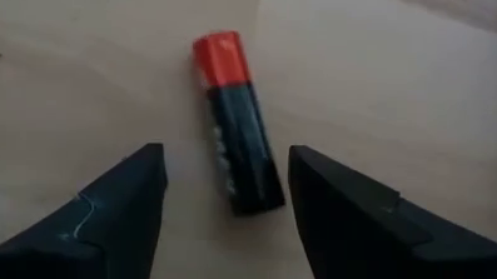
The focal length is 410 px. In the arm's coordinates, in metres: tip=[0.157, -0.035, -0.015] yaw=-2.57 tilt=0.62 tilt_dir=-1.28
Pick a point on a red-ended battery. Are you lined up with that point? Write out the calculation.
Red-ended battery: at (243, 147)
Spot straight below the gripper: (229, 156)
Gap right in the picture ≈ 0.002 m
Gap up in the picture ≈ 0.002 m
Picture right, in the arm's axes = (cos(yaw), sin(yaw)) = (cos(-2.57), sin(-2.57)) = (-0.841, -0.541)
Picture up, in the arm's axes = (-sin(yaw), cos(yaw)) = (0.541, -0.841)
Move = gap right × picture right + gap up × picture up = 0.002 × (-0.841, -0.541) + 0.002 × (0.541, -0.841) = (-0.001, -0.003) m
Goal = tip + move = (0.157, -0.035) + (-0.001, -0.003) = (0.156, -0.038) m
Length of the move = √((-0.001)² + (-0.003)²) = 0.003 m
Lined up (within 0.02 m)? 0.003 < 0.02, so yes
